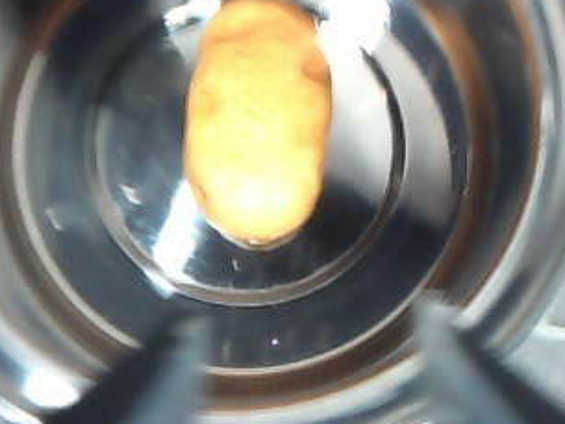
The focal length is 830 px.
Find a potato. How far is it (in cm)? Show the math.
Location: (258, 102)
Edge pixels: (186, 115), (328, 126)
Size in the image = √((328 - 186)² + (126 - 115)²) = 142 px
Real size ≈ 5.2 cm
Depth = focal length × real size / size in the image = 830 × 5.2 / 142 = 30.4 cm
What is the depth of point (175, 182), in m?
0.38
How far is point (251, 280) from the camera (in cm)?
37.2
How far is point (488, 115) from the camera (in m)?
0.33
